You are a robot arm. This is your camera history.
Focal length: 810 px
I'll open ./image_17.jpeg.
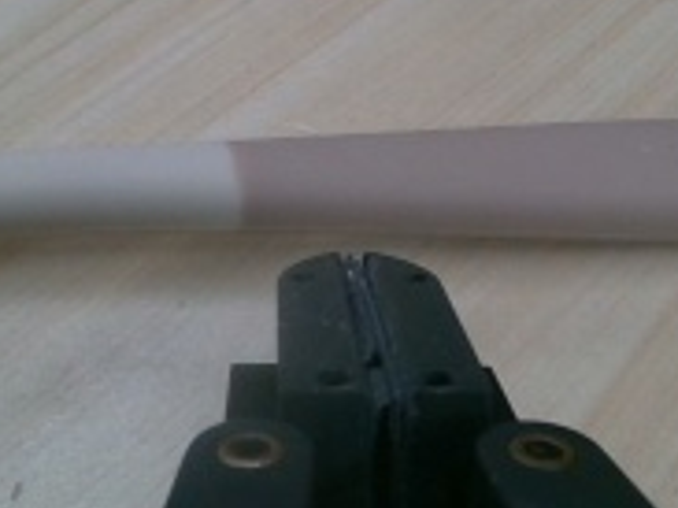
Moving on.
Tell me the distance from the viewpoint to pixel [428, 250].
0.145 m

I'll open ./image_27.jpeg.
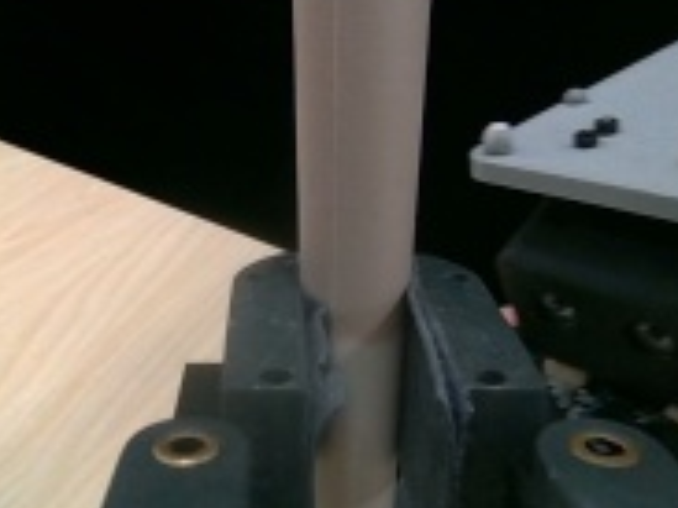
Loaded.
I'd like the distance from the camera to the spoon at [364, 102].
0.083 m

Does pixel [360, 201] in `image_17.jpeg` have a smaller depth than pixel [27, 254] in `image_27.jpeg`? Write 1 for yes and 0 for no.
1

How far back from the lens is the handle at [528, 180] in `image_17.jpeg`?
0.137 m

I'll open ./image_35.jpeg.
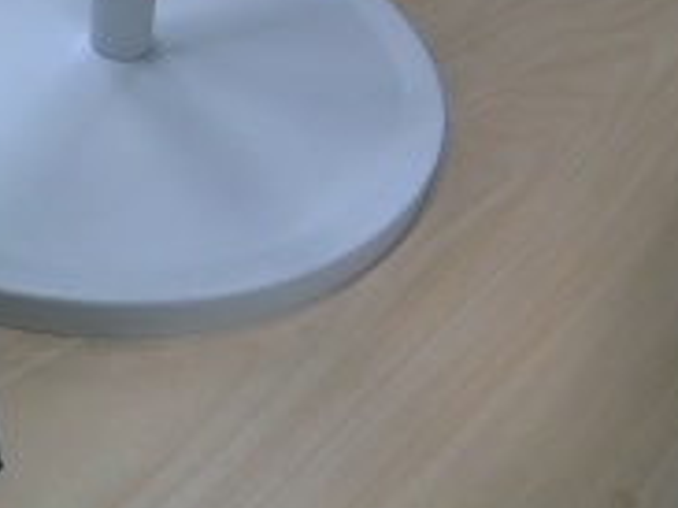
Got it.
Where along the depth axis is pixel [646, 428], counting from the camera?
0.210 m

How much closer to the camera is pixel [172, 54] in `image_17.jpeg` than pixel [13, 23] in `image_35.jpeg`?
0.090 m

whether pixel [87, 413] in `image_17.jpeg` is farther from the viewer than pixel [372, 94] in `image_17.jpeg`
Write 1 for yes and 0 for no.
0

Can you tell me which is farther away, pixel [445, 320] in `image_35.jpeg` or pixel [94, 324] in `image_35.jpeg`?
pixel [445, 320] in `image_35.jpeg`

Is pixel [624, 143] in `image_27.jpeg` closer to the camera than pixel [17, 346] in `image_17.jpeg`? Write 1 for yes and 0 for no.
0

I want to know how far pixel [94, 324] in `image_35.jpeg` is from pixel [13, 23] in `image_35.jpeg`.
0.114 m

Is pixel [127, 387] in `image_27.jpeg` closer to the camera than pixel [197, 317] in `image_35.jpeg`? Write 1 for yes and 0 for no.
0

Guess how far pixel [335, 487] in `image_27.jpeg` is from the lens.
0.098 m

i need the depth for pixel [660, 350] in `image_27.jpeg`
0.155 m

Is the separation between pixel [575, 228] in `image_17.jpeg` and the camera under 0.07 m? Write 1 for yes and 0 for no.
0

